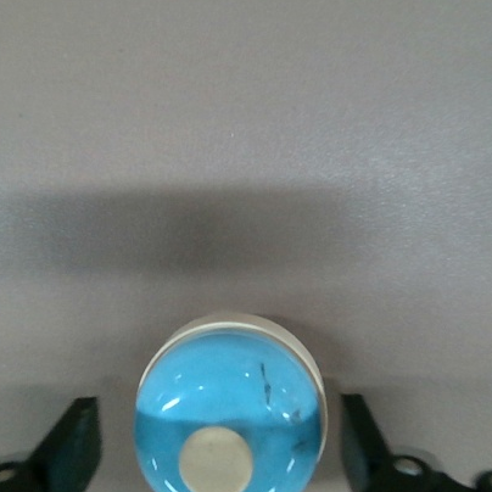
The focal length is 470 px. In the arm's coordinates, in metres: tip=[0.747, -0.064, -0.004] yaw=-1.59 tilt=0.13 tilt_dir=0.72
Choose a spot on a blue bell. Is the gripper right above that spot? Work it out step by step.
Blue bell: pixel (229, 420)
Spot straight below the gripper: (219, 409)
Gap right in the picture ~ 0.008 m
Gap up in the picture ~ 0.011 m, after correcting for the viewing angle (in raw pixels, the point is below the landing spot)
Picture right, in the arm's axes = (cos(yaw), sin(yaw)) = (cos(-1.59), sin(-1.59)) = (-0.019, -1.000)
Picture up, in the arm's axes = (-sin(yaw), cos(yaw)) = (1.000, -0.019)
Move = gap right * picture right + gap up * picture up = 0.008 * (-0.019, -1.000) + 0.011 * (1.000, -0.019) = (0.011, -0.008) m
Goal = tip + move = (0.747, -0.064) + (0.011, -0.008) = (0.758, -0.072) m
Distance to move = sqrt(0.011**2 + (-0.008)**2) = 0.014 m
Lined up (within 0.02 m)? 0.014 < 0.02, so yes
